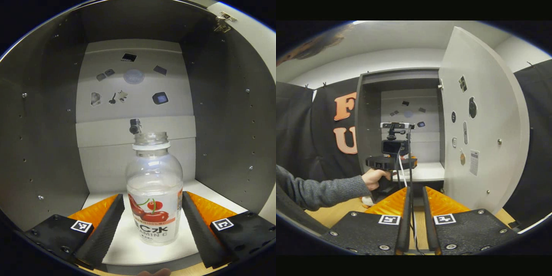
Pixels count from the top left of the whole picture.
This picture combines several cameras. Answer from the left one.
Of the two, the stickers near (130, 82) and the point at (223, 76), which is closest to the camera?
point at (223, 76)

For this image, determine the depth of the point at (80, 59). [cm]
29.6

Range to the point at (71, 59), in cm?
23.5

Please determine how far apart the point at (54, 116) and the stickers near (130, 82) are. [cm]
24.4

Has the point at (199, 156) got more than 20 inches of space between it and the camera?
no

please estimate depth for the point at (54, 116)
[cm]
20.8

